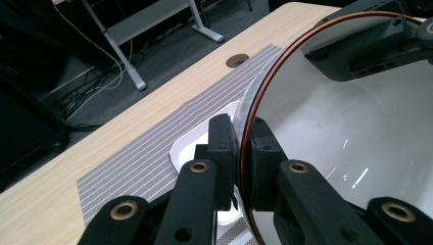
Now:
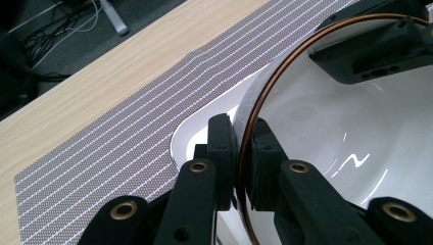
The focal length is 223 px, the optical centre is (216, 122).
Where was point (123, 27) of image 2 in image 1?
[142, 83]
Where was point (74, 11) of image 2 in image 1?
[103, 73]
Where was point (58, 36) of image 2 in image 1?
[89, 93]
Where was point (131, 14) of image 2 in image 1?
[149, 73]
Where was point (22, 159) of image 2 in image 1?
[81, 171]
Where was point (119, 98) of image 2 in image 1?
[141, 131]
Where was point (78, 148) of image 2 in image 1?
[115, 162]
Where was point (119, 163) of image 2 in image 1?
[140, 168]
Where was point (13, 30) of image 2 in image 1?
[54, 91]
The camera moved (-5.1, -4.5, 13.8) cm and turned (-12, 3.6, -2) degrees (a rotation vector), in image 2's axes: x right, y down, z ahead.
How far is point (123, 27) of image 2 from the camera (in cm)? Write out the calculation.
Match in image 1: (142, 83)
Lens distortion: small
With the camera's turn undone = (142, 83) rotated by (12, -3.6, 2) degrees = (123, 27)
Parallax in x = 123 - 123 = 0 px, too small to triangulate
Depth ~ 143.8 cm
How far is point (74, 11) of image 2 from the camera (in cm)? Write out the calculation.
Match in image 1: (103, 73)
Lens distortion: small
With the camera's turn undone = (103, 73) rotated by (12, -3.6, 2) degrees = (78, 13)
Parallax in x = 78 - 74 = 4 px, too small to triangulate
Depth ~ 173.9 cm
